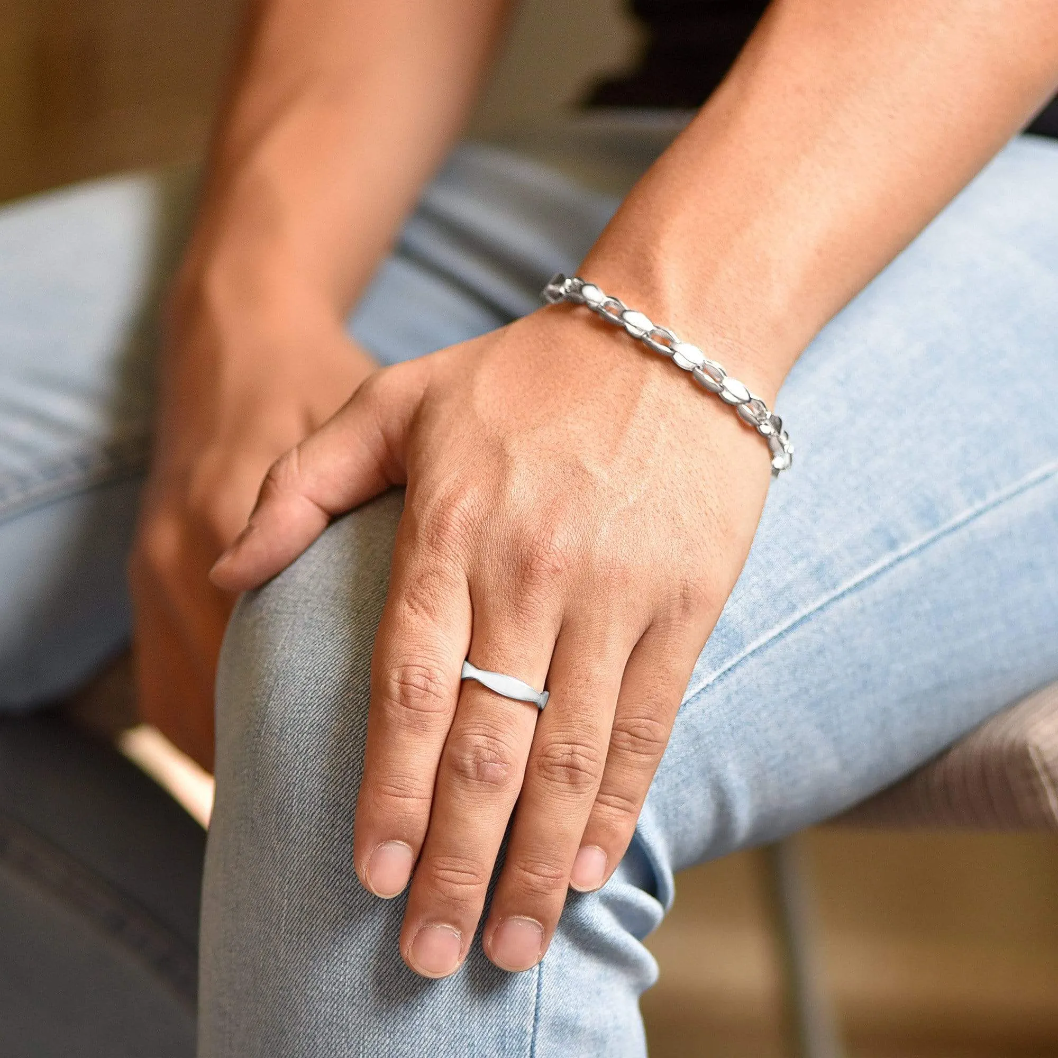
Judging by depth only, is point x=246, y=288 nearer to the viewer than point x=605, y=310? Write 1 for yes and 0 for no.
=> 0
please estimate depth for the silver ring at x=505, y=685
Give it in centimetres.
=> 36.0 cm
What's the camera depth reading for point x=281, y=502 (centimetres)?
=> 40.1 cm
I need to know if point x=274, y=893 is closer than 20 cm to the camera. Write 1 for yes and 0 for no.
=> 0
